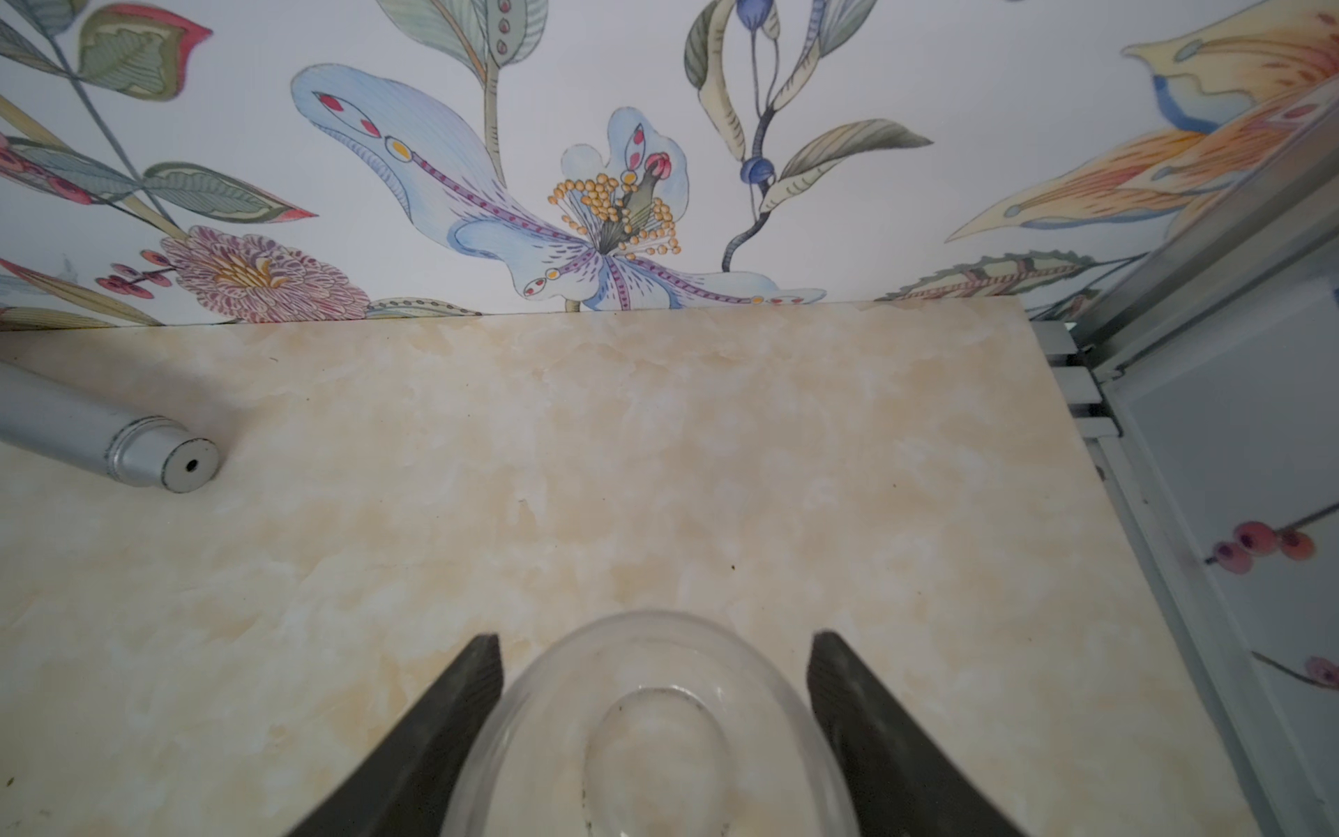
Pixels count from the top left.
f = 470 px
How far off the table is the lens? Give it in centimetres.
around 21.5 centimeters
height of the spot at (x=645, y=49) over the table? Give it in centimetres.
around 12.6 centimeters
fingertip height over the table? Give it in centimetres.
around 10.8 centimeters
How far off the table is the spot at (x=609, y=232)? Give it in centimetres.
around 5.4 centimeters
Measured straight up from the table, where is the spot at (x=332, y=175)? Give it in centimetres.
around 8.7 centimeters
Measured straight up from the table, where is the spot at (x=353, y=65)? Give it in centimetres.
around 12.5 centimeters
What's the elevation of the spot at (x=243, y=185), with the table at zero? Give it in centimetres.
around 8.4 centimeters
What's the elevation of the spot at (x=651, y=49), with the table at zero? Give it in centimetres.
around 12.6 centimeters
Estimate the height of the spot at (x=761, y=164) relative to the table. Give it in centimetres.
around 8.4 centimeters
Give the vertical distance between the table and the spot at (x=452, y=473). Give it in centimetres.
around 0.0 centimeters
